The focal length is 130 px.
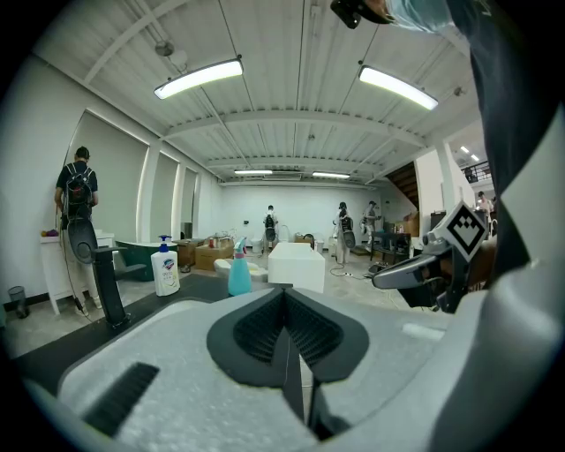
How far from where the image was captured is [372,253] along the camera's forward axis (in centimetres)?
353.5

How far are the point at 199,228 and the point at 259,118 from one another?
141.39 inches

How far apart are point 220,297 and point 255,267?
2.004 metres

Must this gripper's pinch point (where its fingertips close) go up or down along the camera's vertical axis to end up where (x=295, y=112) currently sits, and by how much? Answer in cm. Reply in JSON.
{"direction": "up", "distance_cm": 194.6}

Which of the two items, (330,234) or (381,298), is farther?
(330,234)

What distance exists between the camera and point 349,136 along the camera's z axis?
244.0 centimetres

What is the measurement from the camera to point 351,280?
2254 millimetres

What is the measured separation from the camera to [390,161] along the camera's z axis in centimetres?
304.6

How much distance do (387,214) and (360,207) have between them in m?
1.191

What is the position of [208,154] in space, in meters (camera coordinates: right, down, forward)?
(-2.131, -2.018, 3.297)

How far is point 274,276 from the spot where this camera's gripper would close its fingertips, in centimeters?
173.6

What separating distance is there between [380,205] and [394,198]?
2.115 ft

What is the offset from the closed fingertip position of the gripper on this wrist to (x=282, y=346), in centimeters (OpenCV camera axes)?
(-1.0, 21.3, 11.9)

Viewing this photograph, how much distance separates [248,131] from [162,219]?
2.828 meters

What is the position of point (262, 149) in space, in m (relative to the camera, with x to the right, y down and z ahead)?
(-0.536, -1.976, 3.250)

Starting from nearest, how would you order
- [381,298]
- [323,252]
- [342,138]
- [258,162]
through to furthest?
[381,298] < [342,138] < [258,162] < [323,252]

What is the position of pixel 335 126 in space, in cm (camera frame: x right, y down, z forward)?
(105.7, -194.6, 221.2)

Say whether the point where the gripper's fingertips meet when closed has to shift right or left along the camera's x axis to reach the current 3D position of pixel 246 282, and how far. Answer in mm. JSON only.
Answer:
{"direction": "left", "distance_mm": 138}

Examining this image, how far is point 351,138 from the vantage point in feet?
8.162

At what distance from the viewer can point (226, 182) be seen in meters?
4.879

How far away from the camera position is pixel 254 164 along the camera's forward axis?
3.707m

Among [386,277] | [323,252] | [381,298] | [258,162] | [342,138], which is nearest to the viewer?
[386,277]

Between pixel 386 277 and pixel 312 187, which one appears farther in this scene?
pixel 312 187

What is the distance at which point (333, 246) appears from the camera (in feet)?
13.594

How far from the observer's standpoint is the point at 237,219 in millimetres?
4958

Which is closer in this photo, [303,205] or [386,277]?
[386,277]

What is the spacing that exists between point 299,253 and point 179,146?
3538 mm
